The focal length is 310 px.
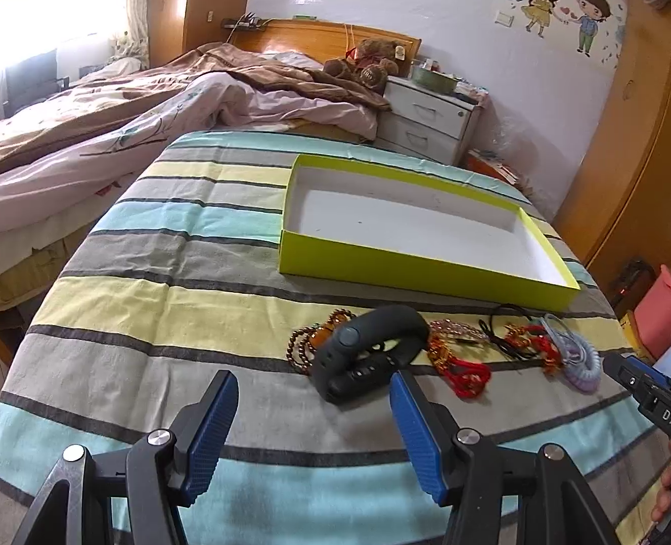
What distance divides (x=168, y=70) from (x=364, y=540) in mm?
2268

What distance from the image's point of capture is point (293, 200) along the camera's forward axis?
0.934 ft

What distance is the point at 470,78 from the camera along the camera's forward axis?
1.337 meters

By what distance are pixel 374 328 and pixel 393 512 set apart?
8.8 cm

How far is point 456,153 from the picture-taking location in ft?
3.952

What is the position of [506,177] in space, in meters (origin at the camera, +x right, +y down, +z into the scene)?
(0.845, -0.480, 1.318)

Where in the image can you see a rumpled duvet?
(67, 143)

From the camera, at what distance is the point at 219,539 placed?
8.4 centimetres

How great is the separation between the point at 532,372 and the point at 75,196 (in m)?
0.693

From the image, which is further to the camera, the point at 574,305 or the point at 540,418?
the point at 574,305

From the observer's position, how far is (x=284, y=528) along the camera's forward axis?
0.095m

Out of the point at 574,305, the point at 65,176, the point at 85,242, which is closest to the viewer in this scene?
the point at 85,242

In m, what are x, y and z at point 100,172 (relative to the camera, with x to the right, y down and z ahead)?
(-0.433, -0.199, 0.438)

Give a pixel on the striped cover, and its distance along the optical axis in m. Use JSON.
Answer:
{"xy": [198, 295], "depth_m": 0.179}

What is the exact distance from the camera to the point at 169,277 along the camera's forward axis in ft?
0.597

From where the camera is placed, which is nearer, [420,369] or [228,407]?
[228,407]

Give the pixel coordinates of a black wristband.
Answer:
(365, 351)

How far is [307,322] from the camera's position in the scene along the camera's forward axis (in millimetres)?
184

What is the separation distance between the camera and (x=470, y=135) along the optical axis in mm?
1303

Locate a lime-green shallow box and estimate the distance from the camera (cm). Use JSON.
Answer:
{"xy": [421, 239], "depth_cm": 27.7}

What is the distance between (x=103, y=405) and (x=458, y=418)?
0.191 m
